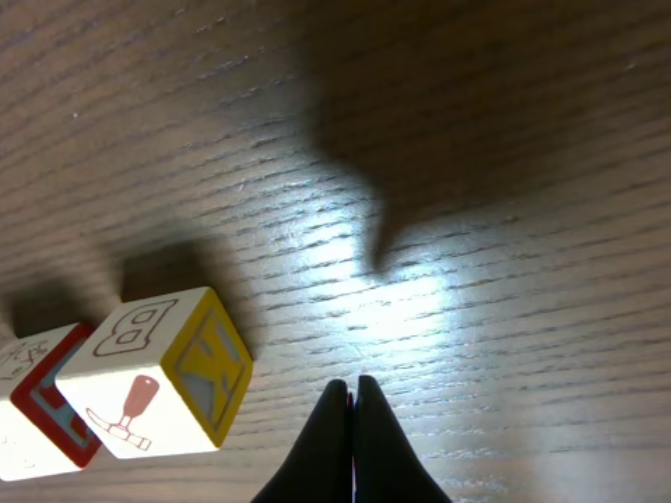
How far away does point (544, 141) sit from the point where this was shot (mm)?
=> 88
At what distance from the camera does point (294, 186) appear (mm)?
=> 102
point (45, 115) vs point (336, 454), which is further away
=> point (45, 115)
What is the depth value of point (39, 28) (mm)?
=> 92
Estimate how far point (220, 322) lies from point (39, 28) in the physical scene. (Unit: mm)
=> 76
